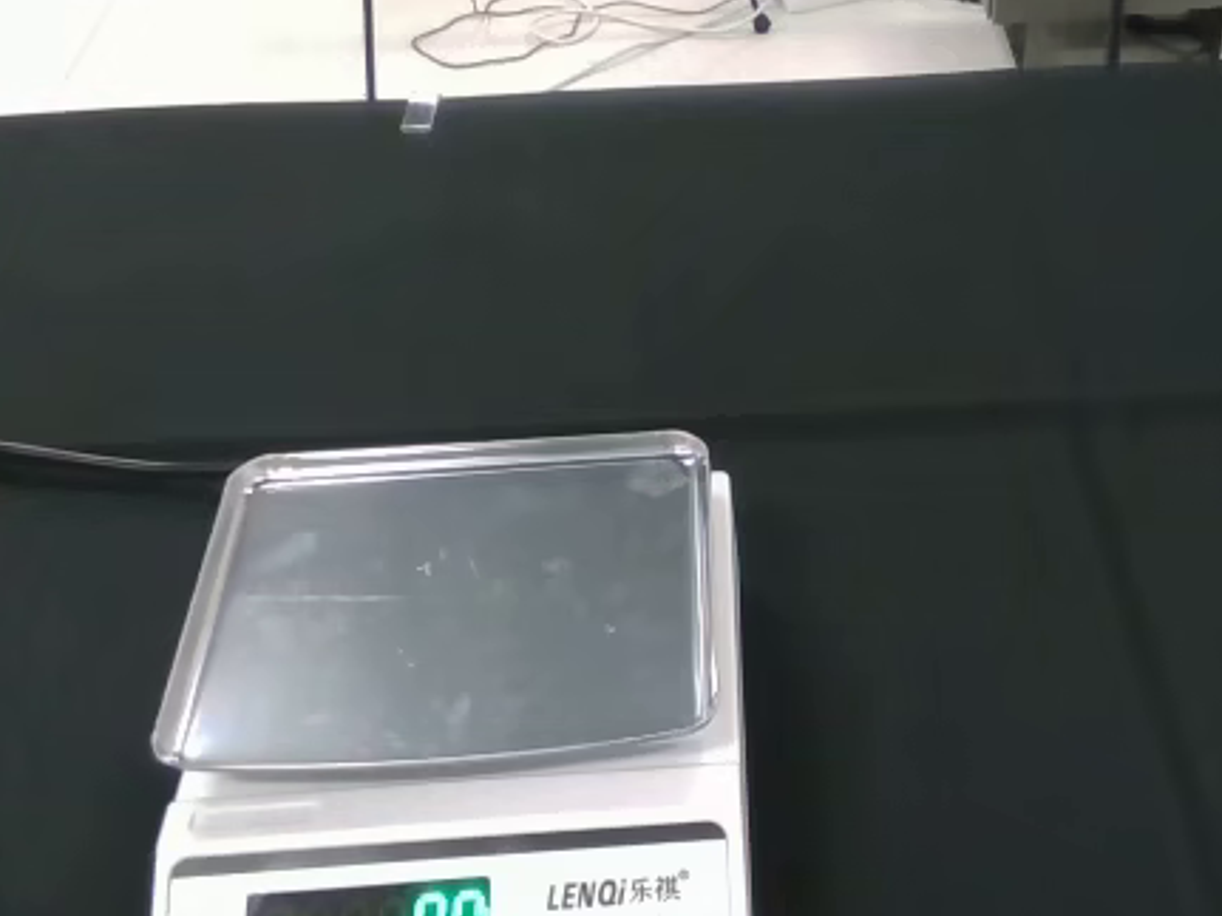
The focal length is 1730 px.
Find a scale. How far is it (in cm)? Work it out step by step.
Pixel: (455, 849)
Opposite edges: (182, 778), (740, 754)
Apparent size = √((740 - 182)² + (778 - 754)²) = 559 px
Actual size ≈ 18.2 cm
Depth = focal length · actual size / apparent size = 1730 · 18.2 / 559 = 56.3 cm
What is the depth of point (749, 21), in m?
2.697
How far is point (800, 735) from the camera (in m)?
0.653
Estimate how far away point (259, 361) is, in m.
0.841
